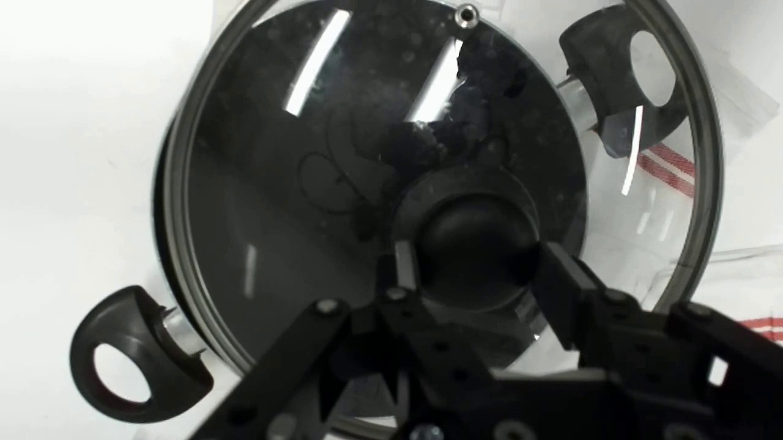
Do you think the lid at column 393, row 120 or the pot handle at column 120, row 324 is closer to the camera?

It looks like the lid is nearer.

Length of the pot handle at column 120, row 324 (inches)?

About 3.1 in.

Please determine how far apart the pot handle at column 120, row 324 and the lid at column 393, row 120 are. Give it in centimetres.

Best guess: 19.1 cm.

